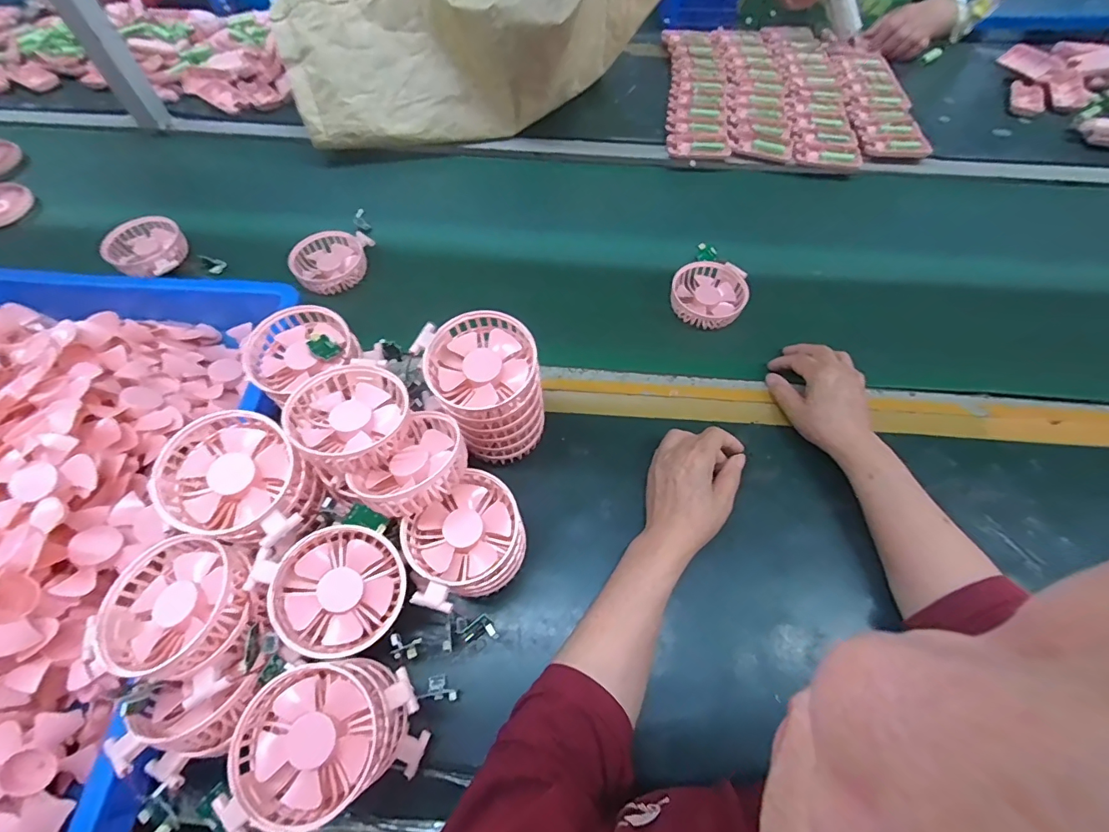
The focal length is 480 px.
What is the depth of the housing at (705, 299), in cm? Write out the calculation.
Endpoints: (670, 294), (749, 294)
Physical size ≈ 9.9 cm
Size in pixels = 749 - 670 = 79 px
Depth = focal length · physical size / size in pixels = 480 · 9.9 / 79 = 60.2 cm
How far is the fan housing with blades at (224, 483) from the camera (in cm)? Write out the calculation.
Endpoints: (148, 491), (323, 491)
Physical size ≈ 13.0 cm
Size in pixels = 323 - 148 = 175 px
Depth = focal length · physical size / size in pixels = 480 · 13.0 / 175 = 35.7 cm
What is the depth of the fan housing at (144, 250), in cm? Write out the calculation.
Endpoints: (99, 247), (189, 247)
Physical size ≈ 11.9 cm
Size in pixels = 189 - 99 = 90 px
Depth = focal length · physical size / size in pixels = 480 · 11.9 / 90 = 63.5 cm
